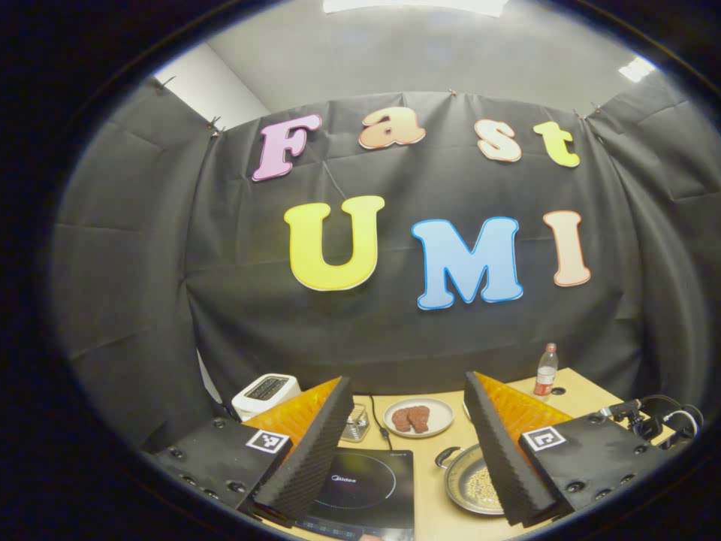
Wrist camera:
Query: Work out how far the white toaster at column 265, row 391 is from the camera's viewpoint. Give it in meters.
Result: The camera is 0.588m from the white toaster at column 265, row 391.
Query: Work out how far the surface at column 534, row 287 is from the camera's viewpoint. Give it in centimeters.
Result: The surface at column 534, row 287 sits about 70.2cm away.
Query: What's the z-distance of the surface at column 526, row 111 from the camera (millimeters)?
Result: 729mm from the camera.
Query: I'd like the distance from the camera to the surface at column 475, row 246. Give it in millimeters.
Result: About 757mm.
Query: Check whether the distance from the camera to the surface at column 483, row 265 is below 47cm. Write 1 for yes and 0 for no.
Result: 0
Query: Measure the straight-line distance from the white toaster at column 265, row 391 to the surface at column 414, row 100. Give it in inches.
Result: roughly 56.3in
